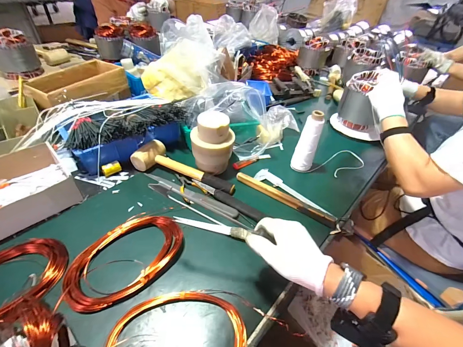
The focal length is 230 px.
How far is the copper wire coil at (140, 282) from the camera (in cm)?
44.6
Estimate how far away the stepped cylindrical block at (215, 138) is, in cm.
60.9
